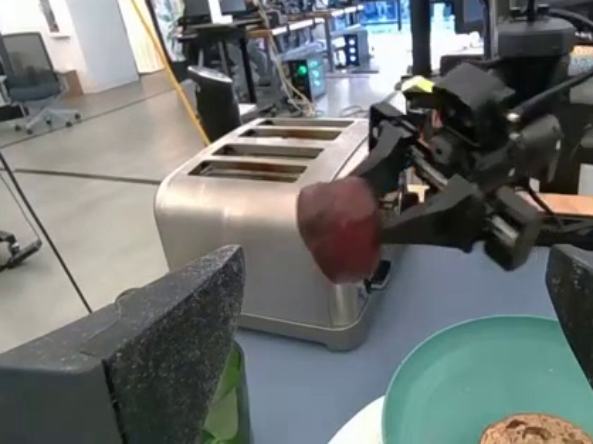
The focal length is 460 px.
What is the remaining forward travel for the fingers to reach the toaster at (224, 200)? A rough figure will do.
approx. 14 in
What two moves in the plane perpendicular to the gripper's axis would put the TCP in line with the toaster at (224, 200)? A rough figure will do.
left: 6 in, down: 5 in
